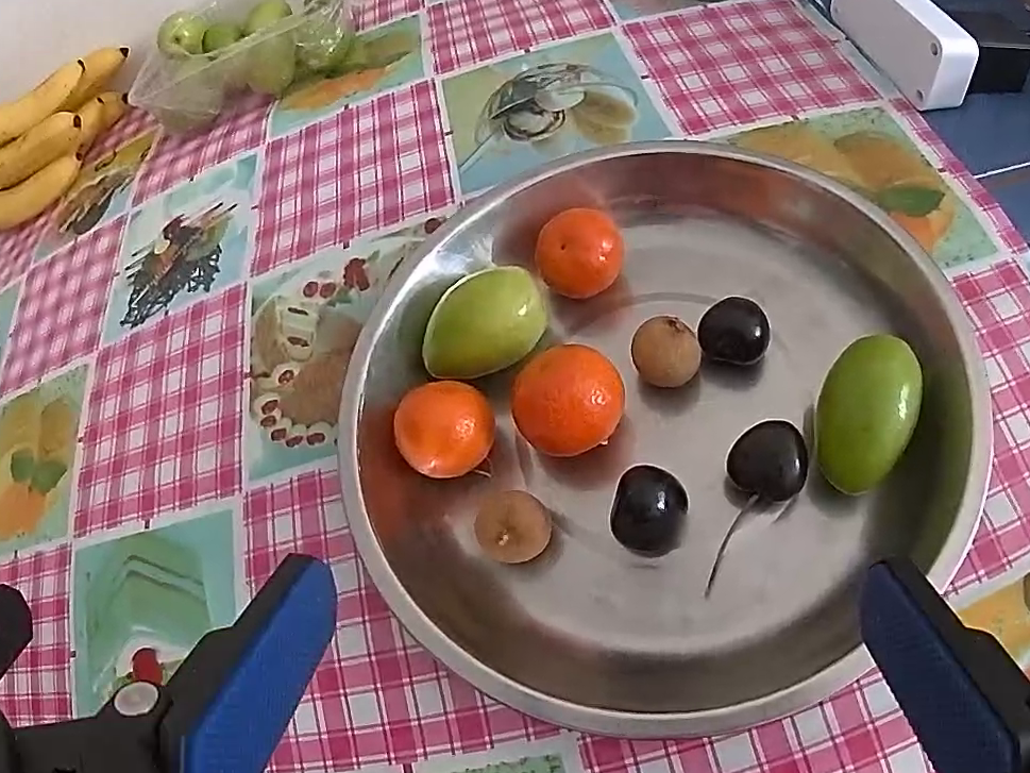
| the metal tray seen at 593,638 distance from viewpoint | 20.7 centimeters |
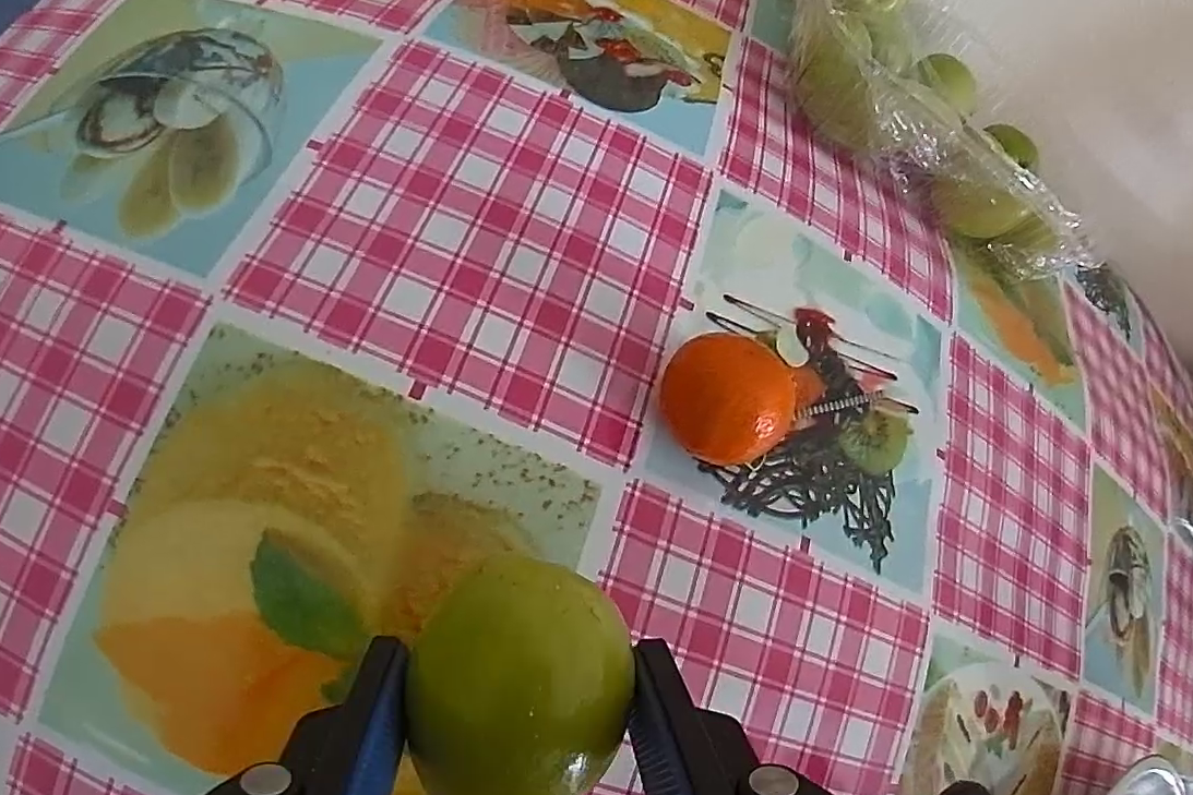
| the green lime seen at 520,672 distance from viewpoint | 10.1 centimeters |
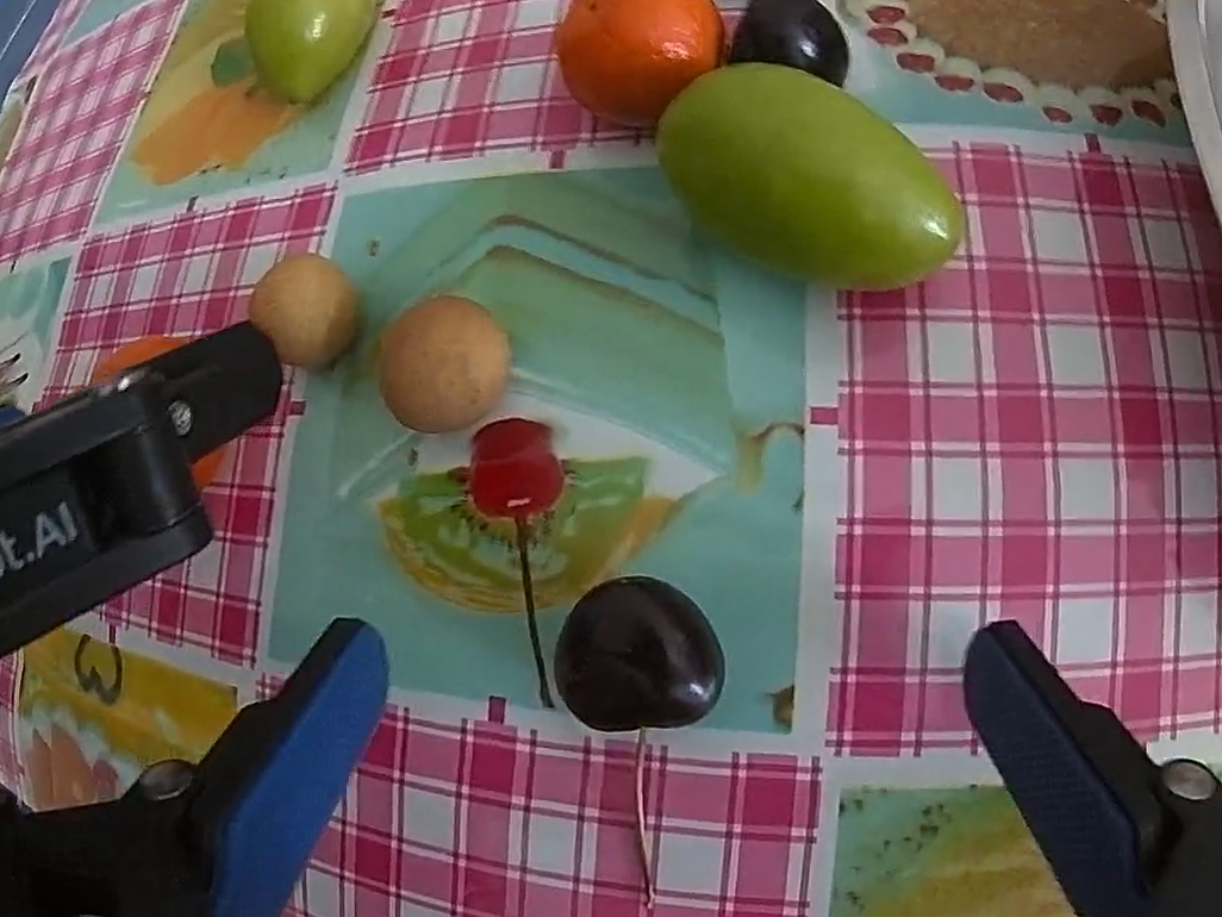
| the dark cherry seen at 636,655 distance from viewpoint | 10.9 centimeters |
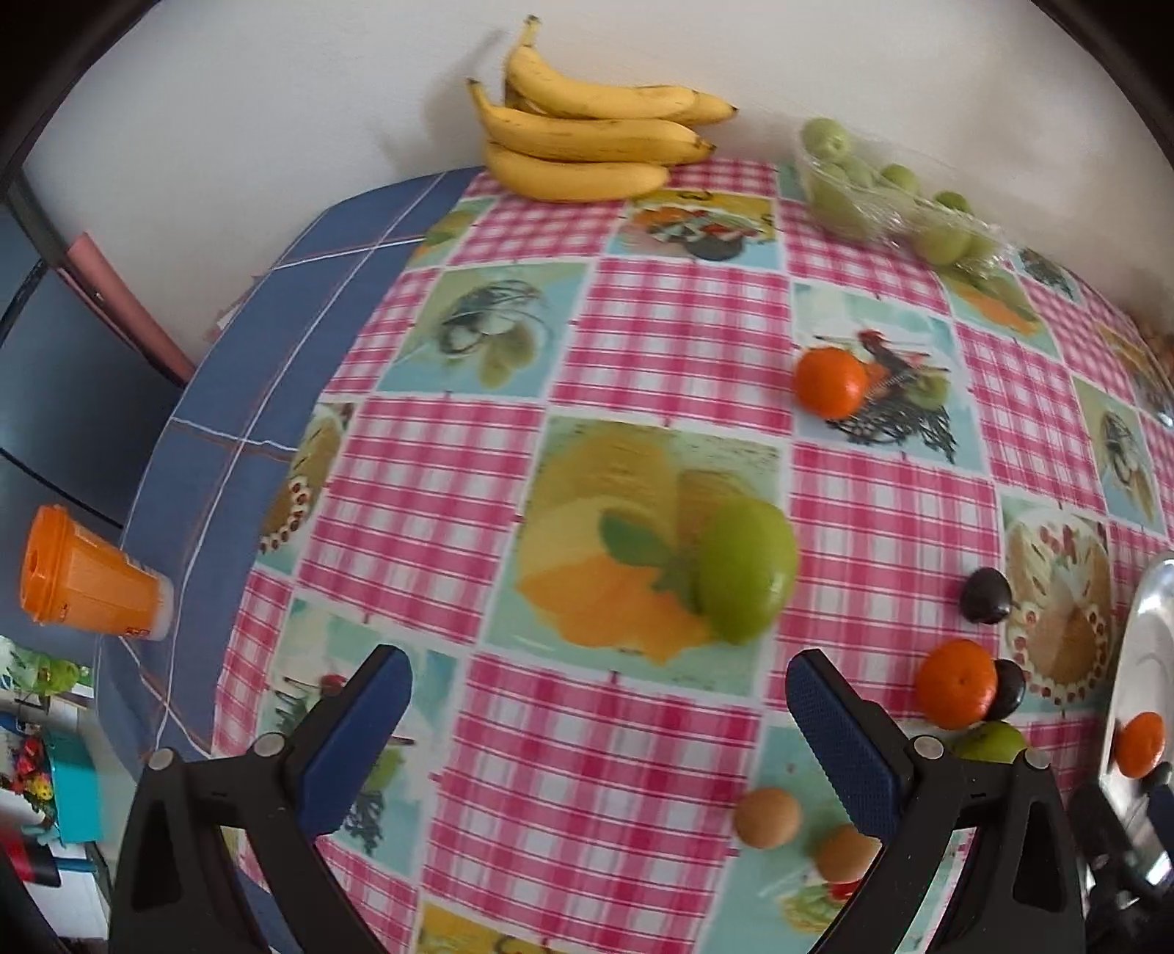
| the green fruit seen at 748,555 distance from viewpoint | 15.1 centimeters |
